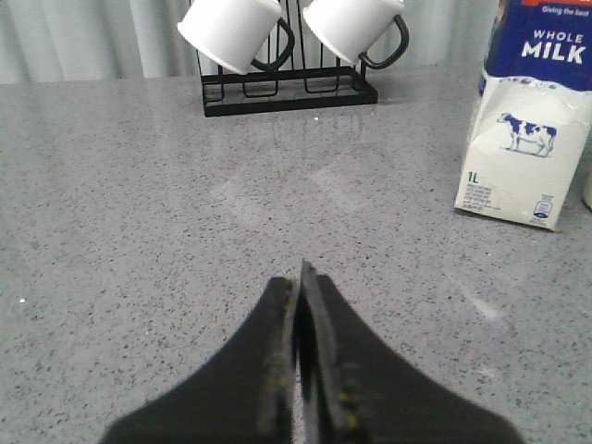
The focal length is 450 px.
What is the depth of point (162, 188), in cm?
41.3
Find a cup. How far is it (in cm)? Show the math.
Position in the image: (348, 27)
Edges: (314, 34), (408, 34)
Size in the image = 408 − 314 = 94 px
Physical size ≈ 10.8 cm
Distance = focal length × physical size / size in the image = 450 × 10.8 / 94 = 51.7 cm
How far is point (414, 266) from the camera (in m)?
0.316
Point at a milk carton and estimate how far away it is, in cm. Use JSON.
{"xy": [533, 119], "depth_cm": 31.2}
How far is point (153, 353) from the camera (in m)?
0.256
